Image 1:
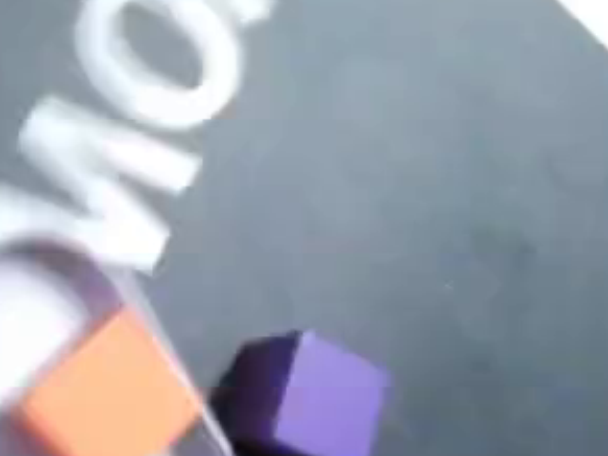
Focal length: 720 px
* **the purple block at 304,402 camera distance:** 14.9 centimetres
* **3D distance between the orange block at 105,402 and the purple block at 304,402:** 4.3 centimetres
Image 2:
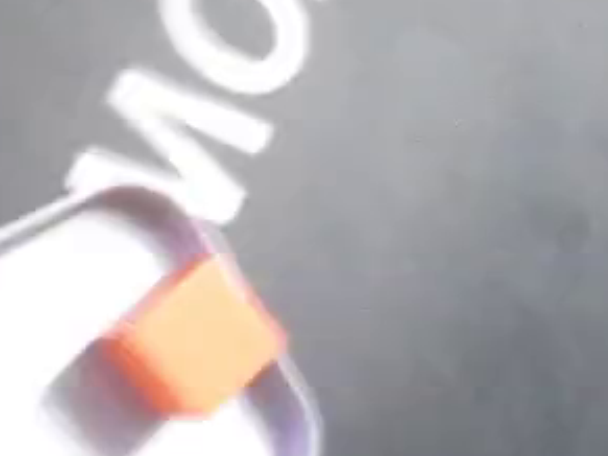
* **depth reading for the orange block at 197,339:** 13.7 centimetres
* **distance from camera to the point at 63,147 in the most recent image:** 14.8 centimetres
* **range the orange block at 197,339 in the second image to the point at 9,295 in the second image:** 3.8 centimetres
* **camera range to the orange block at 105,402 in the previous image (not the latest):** 12.5 centimetres
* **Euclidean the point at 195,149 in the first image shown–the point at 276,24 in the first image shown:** 4.2 centimetres
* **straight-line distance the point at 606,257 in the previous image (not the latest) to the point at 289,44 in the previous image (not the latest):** 13.2 centimetres
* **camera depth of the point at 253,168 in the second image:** 17.4 centimetres
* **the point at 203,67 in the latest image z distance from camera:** 17.1 centimetres
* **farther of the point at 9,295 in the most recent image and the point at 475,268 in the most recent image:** The point at 475,268 in the most recent image
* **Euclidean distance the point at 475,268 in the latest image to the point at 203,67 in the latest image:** 9.5 centimetres
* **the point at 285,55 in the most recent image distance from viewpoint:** 18.5 centimetres
